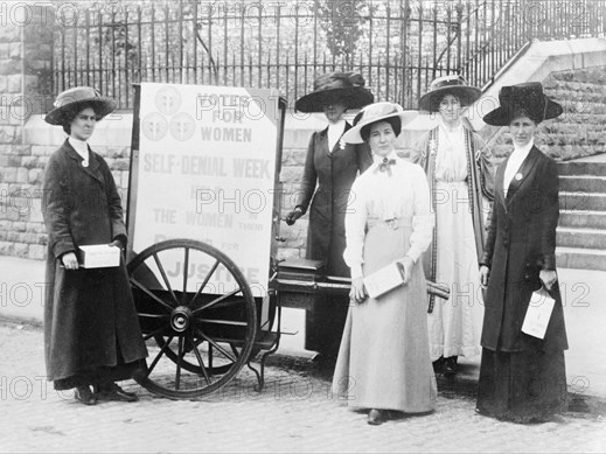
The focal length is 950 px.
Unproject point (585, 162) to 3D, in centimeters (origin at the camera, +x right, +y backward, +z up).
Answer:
(352, -1184, 80)

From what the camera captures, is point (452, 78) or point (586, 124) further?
point (586, 124)

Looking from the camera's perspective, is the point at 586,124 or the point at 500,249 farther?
the point at 586,124

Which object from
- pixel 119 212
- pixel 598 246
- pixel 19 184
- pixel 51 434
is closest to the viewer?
pixel 51 434

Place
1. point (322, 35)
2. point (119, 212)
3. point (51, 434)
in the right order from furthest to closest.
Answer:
point (322, 35) → point (119, 212) → point (51, 434)

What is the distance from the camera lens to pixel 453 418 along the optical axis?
5794 millimetres

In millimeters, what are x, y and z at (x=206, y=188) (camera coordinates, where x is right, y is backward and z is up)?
(-641, -6306, 255)

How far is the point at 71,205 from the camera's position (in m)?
6.10

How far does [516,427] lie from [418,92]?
217 inches

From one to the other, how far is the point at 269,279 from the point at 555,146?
6602mm

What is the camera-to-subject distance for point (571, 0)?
1345 cm

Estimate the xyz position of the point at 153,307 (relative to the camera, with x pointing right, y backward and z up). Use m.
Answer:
(-1.01, -6.47, -0.55)

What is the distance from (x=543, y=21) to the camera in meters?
12.7

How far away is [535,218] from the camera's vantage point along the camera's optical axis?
5.71 metres

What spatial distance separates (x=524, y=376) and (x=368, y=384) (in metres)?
0.94

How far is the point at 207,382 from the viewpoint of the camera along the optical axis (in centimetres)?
624

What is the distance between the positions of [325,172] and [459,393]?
1.89 m

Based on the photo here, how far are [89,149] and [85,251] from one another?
74 cm

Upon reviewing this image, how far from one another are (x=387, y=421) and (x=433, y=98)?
96.4 inches

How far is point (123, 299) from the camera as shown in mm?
6150

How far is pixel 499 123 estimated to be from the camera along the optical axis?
6084 mm

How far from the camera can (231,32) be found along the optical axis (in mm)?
18699

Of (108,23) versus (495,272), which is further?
(108,23)
